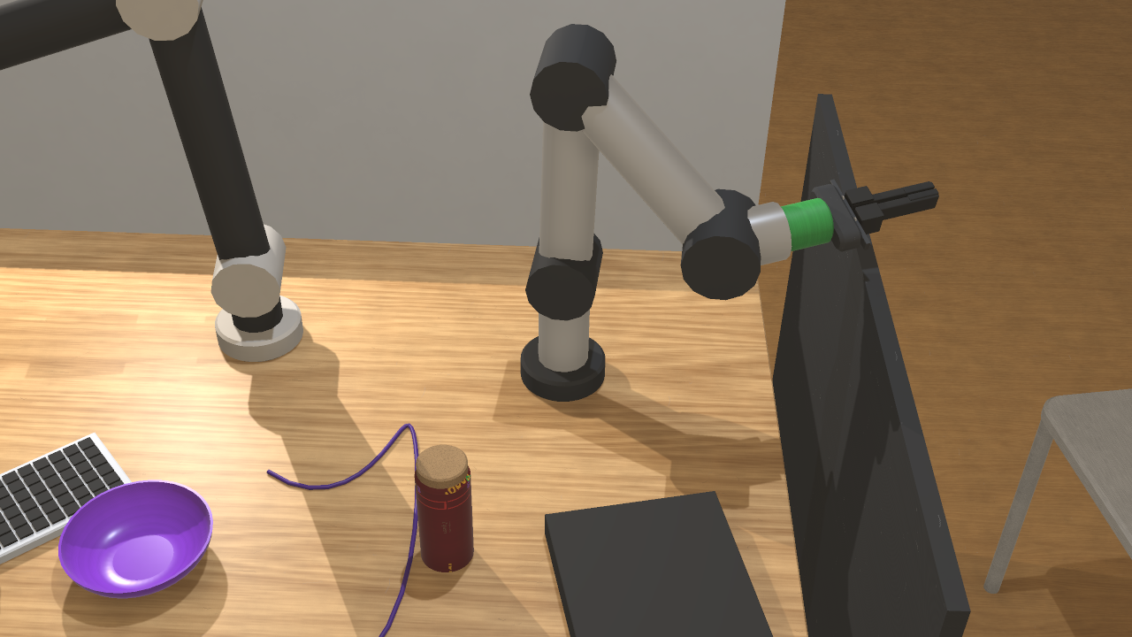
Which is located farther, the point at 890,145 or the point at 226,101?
the point at 890,145

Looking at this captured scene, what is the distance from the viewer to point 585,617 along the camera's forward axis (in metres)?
1.36

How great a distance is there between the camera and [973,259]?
3.18 metres

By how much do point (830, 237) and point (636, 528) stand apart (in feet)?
1.32

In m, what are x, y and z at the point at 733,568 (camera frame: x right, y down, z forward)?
(0.188, 0.280, 1.417)

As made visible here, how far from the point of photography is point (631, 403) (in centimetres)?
167.8

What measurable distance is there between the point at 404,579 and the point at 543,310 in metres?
0.38

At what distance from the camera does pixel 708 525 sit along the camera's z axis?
1.47 metres

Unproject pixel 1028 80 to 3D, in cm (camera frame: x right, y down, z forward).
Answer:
(144.1, -74.3, 393.4)

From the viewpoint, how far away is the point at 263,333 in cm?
172.5

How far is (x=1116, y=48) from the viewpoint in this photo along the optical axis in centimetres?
411.7

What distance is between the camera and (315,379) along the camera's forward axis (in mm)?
1704

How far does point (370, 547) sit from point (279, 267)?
42.3 centimetres

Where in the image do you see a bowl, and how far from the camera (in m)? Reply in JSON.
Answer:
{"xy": [136, 539], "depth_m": 1.475}

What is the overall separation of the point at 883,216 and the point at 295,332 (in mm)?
808

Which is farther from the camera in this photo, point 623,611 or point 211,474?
point 211,474

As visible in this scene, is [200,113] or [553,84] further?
[200,113]

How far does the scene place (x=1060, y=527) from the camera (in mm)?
2478
